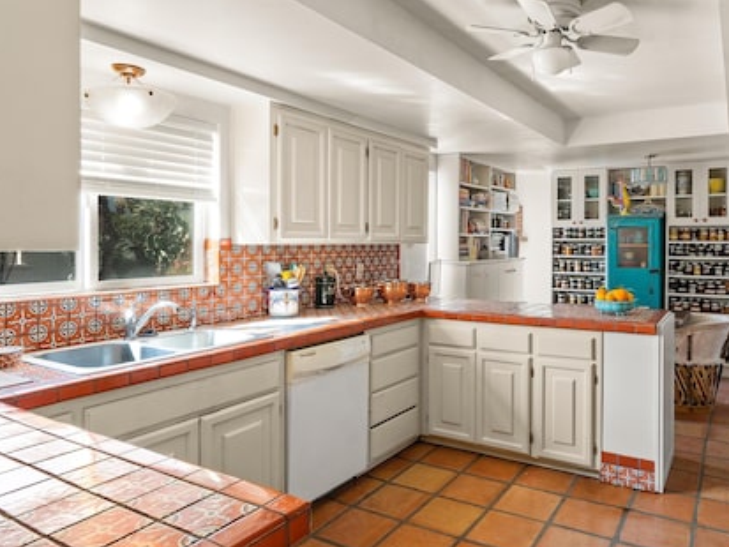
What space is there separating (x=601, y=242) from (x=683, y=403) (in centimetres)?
235

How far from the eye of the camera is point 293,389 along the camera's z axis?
2.83 meters

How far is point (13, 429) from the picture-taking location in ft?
5.01

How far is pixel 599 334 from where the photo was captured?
300 centimetres

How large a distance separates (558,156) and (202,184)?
3360mm

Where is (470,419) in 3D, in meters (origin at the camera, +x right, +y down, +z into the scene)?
(0.66, 0.89, 3.50)

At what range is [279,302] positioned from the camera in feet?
11.4

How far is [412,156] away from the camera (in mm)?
4248

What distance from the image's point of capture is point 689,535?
2.44 m

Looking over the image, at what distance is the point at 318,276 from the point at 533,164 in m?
3.16

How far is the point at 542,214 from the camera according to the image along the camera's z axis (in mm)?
6731

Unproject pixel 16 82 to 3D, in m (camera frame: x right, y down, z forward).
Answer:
(-0.36, -0.20, 0.64)

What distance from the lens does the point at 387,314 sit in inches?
134

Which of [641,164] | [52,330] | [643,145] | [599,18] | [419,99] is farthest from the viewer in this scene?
[641,164]

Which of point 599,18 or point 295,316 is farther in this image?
point 295,316

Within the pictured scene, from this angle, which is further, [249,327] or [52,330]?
[249,327]

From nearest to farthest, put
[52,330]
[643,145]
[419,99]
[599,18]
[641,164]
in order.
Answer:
[599,18], [52,330], [419,99], [643,145], [641,164]

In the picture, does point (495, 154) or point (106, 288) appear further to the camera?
point (495, 154)

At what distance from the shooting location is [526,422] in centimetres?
328

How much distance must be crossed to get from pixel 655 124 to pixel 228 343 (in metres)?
3.52

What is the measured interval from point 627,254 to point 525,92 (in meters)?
2.81

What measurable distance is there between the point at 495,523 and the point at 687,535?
86 centimetres

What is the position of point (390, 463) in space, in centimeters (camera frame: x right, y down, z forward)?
(17, 112, 345)
